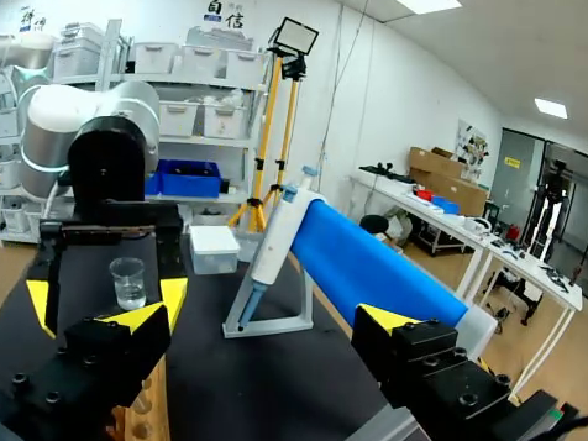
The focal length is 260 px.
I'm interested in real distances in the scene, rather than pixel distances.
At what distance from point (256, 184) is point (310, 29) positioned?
3.843 feet

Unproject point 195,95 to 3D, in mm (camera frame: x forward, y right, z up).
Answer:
(1851, -781, 1027)

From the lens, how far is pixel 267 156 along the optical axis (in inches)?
94.13

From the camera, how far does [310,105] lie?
2407mm

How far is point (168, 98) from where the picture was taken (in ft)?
5.858

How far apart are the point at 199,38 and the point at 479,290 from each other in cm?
365.0

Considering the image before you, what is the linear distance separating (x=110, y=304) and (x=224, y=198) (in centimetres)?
151.7

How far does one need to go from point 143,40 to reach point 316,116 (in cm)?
182.2

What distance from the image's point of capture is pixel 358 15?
7.186ft

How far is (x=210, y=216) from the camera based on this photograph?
2083mm

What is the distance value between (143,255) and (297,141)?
2.149 metres

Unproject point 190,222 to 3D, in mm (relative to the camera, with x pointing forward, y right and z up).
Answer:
(1822, -759, -19)

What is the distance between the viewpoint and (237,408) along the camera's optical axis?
281 mm

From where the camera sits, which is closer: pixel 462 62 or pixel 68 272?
pixel 68 272

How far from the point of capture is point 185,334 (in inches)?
15.21

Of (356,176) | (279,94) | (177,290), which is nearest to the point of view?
(177,290)

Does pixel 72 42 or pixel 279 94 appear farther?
pixel 279 94

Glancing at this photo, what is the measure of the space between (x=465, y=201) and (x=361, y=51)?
2087mm

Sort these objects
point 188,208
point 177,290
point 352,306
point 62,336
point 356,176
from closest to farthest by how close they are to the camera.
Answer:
point 177,290
point 352,306
point 62,336
point 188,208
point 356,176

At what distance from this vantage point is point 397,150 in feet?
9.989

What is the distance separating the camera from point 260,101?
6.278 ft

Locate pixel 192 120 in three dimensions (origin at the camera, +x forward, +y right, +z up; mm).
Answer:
(1504, -646, 650)
